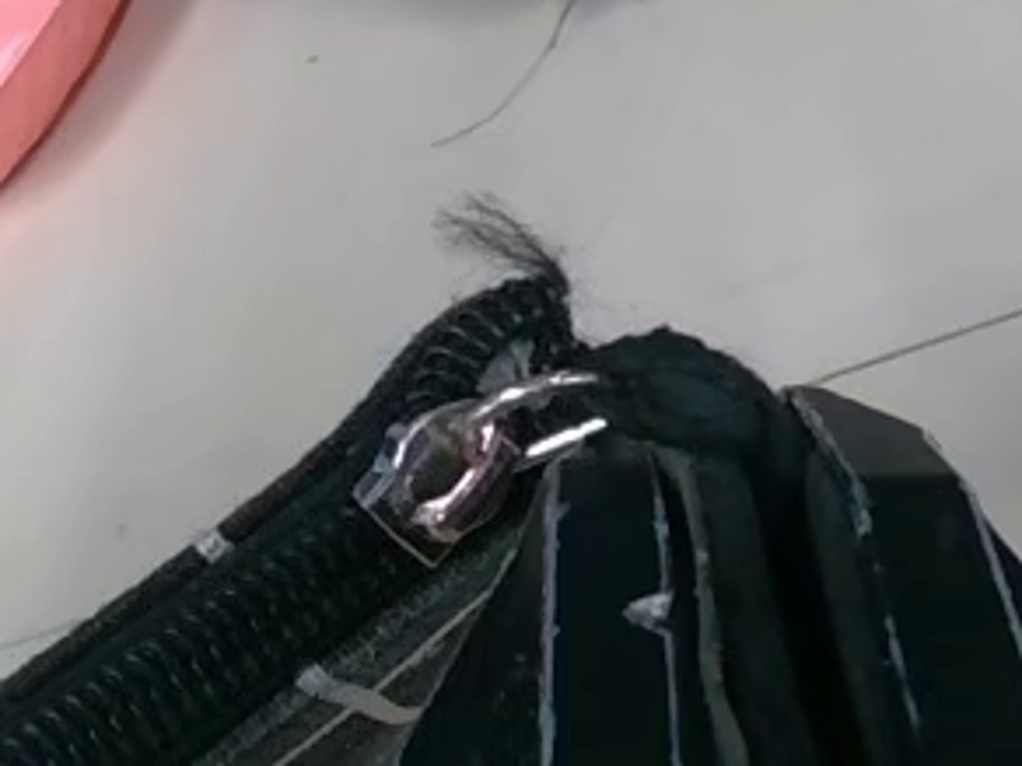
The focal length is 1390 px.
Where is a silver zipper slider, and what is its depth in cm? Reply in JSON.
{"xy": [446, 466], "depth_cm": 10.0}
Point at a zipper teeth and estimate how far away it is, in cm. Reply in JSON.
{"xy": [145, 687], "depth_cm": 10.3}
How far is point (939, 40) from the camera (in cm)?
25.2
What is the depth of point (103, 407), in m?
0.29
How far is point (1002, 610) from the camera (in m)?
0.07
